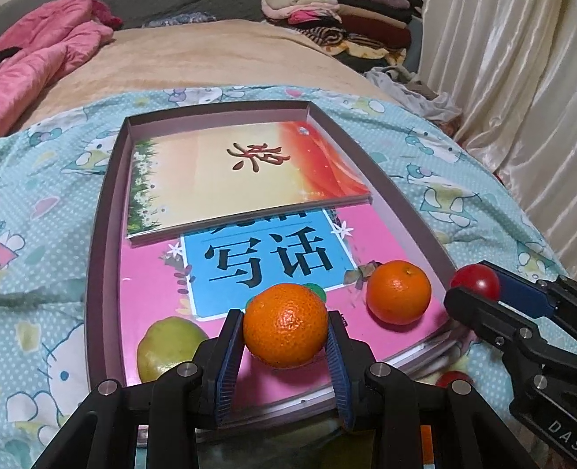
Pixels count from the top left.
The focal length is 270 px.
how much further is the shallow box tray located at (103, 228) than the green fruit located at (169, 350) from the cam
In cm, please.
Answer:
Close to 5.6 centimeters.
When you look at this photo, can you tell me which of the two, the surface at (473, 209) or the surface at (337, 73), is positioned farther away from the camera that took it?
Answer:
That would be the surface at (337, 73).
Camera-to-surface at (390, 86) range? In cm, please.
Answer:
Depth: 117.3 centimeters.
